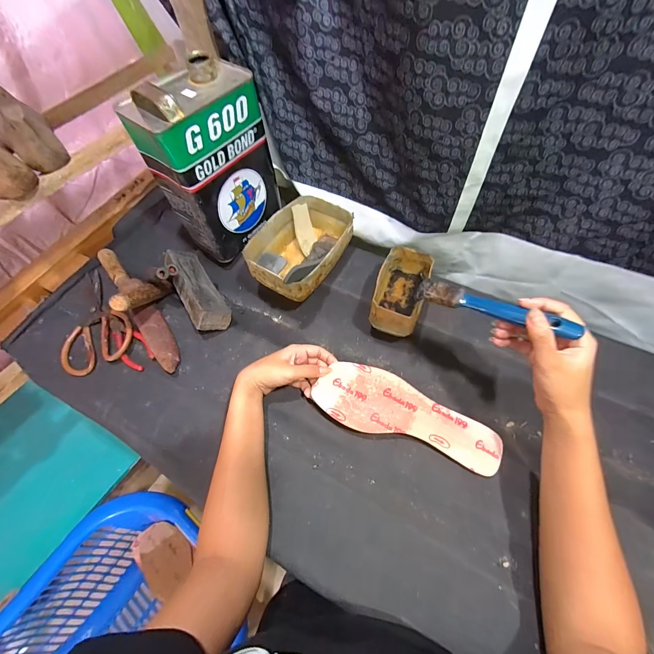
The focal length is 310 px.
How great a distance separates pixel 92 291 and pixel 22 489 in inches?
18.97

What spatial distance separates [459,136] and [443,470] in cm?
48.7

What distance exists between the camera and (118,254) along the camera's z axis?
0.58 metres

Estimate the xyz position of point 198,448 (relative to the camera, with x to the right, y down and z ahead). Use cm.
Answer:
(-17.3, 16.4, 41.6)

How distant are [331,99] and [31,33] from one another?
2.285ft

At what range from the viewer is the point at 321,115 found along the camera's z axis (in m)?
0.60

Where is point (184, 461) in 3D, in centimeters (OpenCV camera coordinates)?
(-18.6, 17.6, 40.4)

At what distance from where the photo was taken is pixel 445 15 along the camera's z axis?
38.2 centimetres

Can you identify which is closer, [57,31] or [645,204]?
[645,204]

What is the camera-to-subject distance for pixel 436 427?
0.40m

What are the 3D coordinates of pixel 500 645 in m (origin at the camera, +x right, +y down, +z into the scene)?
(0.171, 0.313, 0.304)

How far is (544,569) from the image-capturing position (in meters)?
0.30

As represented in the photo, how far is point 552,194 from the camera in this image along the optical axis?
1.743 ft

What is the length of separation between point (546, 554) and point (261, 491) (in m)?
0.29

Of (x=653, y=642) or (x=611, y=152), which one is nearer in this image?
(x=653, y=642)

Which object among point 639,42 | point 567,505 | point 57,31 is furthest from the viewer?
point 57,31

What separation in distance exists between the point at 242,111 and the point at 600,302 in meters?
0.75

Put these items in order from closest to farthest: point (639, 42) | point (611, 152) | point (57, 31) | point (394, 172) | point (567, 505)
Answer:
point (567, 505)
point (639, 42)
point (611, 152)
point (394, 172)
point (57, 31)

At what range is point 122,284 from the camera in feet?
1.70

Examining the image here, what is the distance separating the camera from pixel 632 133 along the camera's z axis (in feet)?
1.41

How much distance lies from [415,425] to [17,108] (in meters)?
0.65

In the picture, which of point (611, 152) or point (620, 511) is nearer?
point (620, 511)

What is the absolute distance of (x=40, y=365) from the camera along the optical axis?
50.0 cm
